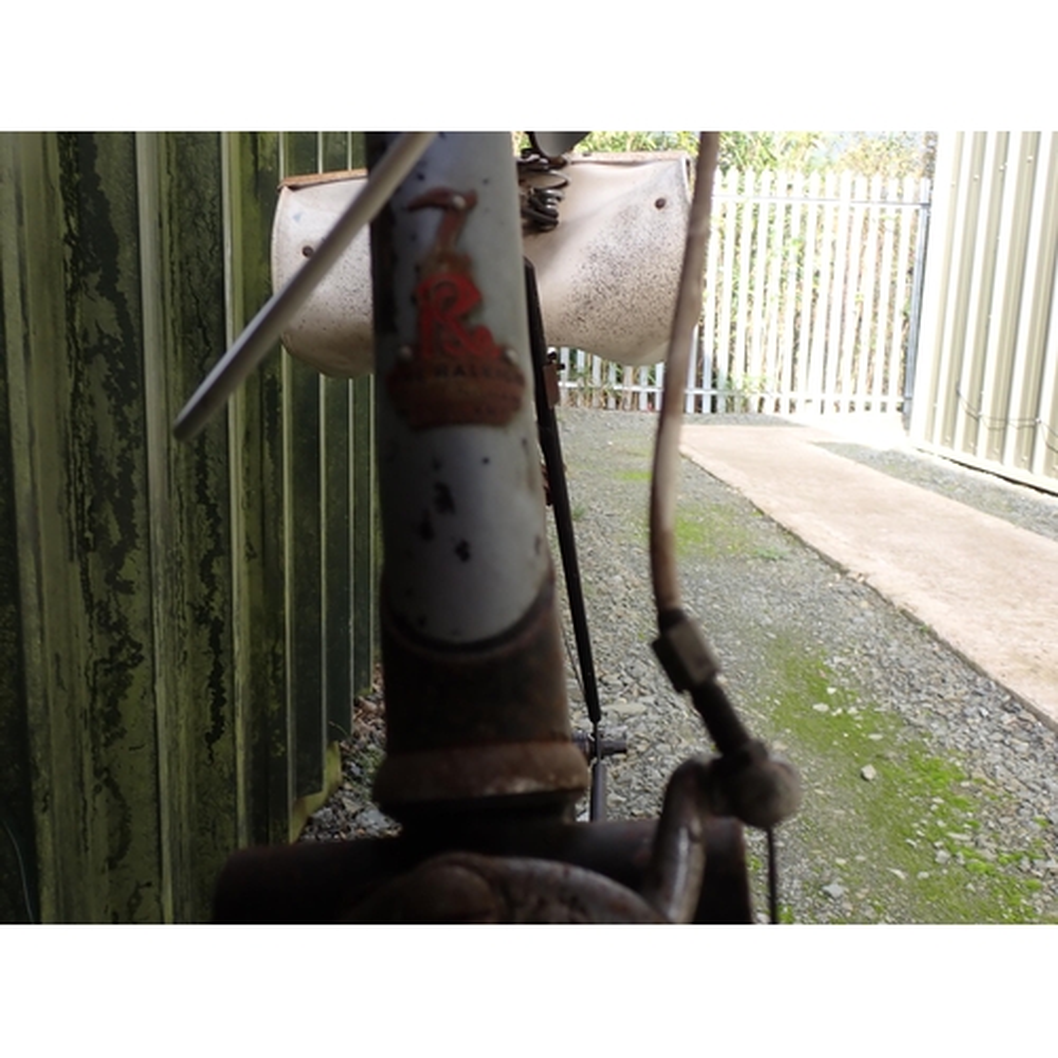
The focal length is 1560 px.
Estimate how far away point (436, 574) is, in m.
0.542
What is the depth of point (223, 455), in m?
1.163
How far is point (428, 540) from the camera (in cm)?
54.1
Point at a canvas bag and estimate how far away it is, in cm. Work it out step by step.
Position in the image: (568, 263)
Opposite edges: (276, 284), (682, 246)
Size in pixels = √((682 − 276)² + (284 − 246)²) = 408 px
True size ≈ 29.0 cm
Distance = focal length × true size / size in pixels = 1560 × 29.0 / 408 = 110.9 cm
